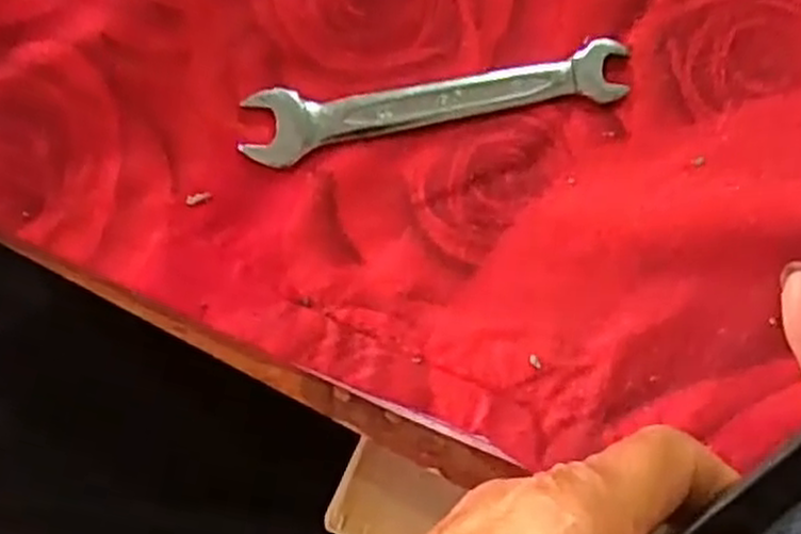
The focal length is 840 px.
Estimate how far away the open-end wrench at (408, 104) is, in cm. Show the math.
Edges: (239, 144), (604, 70)
Actual size across the view: about 11.1 cm
Apparent size = sqrt((604 - 239)^2 + (144 - 70)^2) = 372 px
Distance from the camera = focal length * actual size / apparent size = 840 * 11.1 / 372 = 25.1 cm
